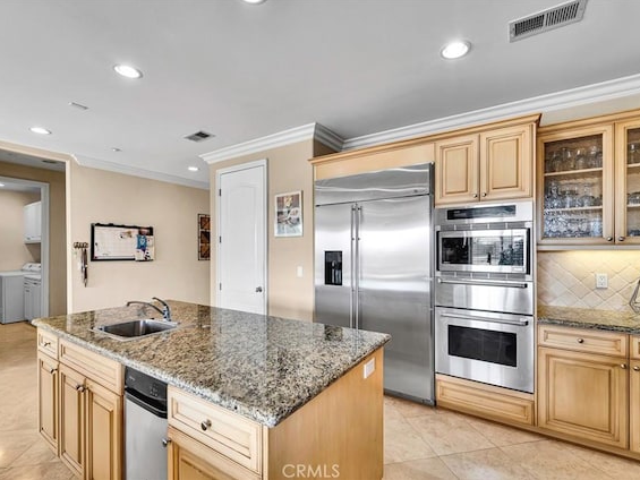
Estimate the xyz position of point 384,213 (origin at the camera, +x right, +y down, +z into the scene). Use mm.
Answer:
(578, -238, 2779)

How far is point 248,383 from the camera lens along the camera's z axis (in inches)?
41.9

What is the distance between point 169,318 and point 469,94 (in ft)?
9.15

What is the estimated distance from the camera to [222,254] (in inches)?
157

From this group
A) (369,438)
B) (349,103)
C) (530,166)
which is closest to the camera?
(369,438)

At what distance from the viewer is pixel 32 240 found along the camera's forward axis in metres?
5.96

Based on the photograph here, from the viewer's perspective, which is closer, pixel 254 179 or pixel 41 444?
pixel 41 444

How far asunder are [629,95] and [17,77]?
14.7 feet

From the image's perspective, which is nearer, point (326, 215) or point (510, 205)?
point (510, 205)

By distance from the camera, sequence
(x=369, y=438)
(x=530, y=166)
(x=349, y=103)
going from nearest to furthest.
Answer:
(x=369, y=438)
(x=530, y=166)
(x=349, y=103)

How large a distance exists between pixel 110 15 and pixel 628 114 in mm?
3270

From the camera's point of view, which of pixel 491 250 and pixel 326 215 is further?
pixel 326 215

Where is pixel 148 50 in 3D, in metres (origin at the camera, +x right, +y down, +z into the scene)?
(-1.06, -1.17, 1.93)

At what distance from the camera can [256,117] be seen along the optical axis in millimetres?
2929

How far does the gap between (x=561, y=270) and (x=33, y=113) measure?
482 cm

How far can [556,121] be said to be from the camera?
2.58 metres

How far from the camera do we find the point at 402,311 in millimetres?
2696

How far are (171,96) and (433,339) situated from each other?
9.57 feet

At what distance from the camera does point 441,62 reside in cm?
207

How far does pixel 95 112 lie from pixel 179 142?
891 mm

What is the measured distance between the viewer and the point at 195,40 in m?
1.83

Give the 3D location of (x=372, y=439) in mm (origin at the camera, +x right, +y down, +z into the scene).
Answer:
(257, 983, 1531)

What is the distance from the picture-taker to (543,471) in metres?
1.87
